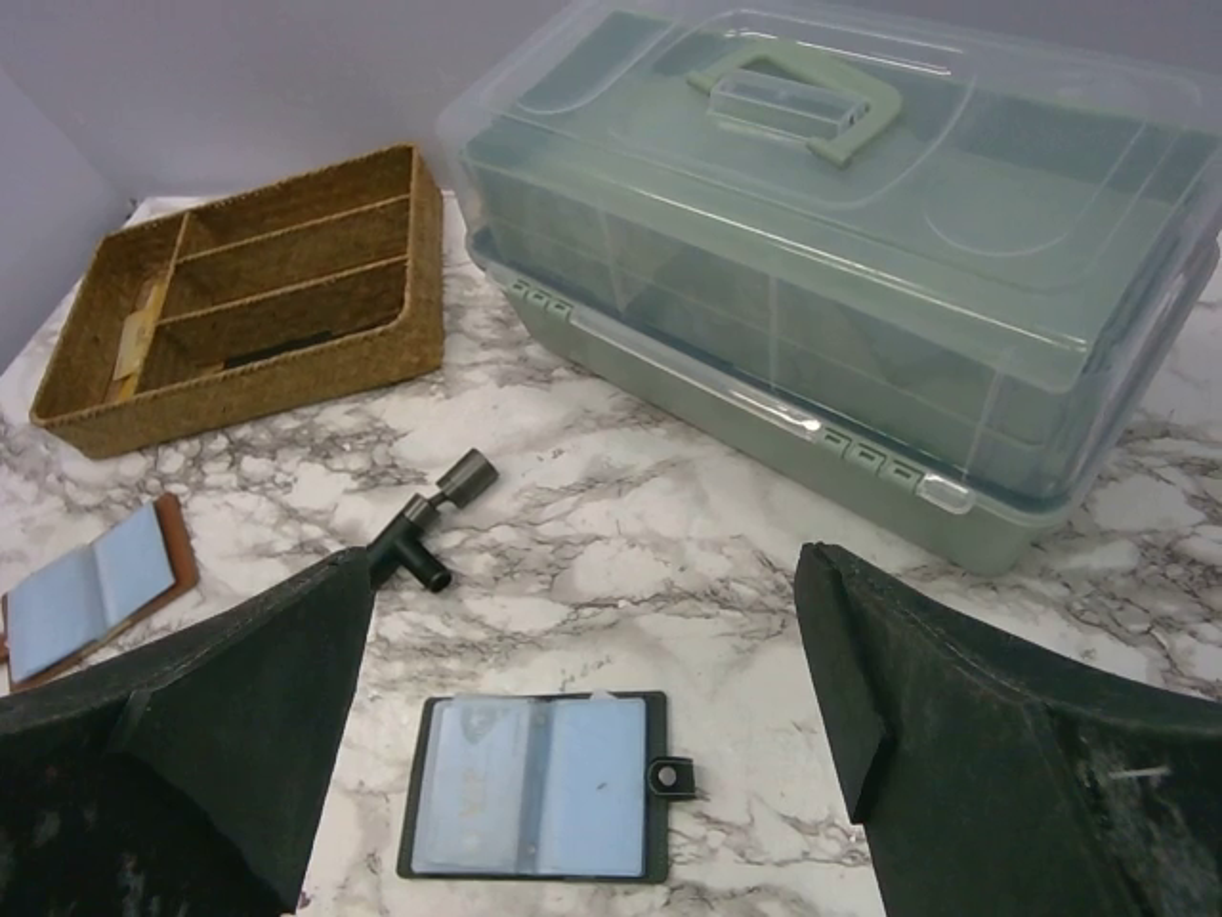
Test: the wicker tray width greater than 70 centimeters? Return JSON. Answer: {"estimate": false}
What is the depth value of the wicker tray (cm)? Return JSON. Answer: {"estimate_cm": 65.1}
